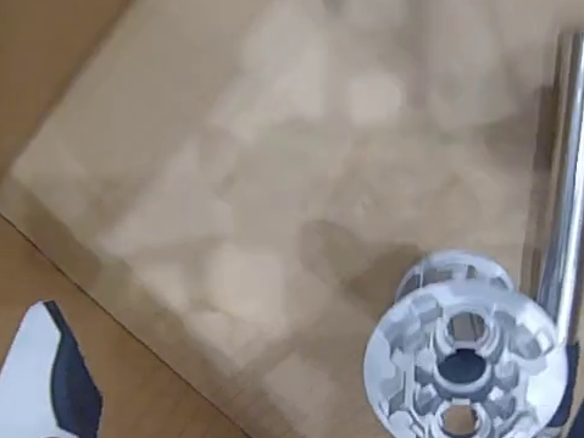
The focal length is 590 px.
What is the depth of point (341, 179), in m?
0.220
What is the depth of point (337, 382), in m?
0.245
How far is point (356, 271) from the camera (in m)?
0.230
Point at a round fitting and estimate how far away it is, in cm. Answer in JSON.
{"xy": [465, 362], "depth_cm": 18.2}
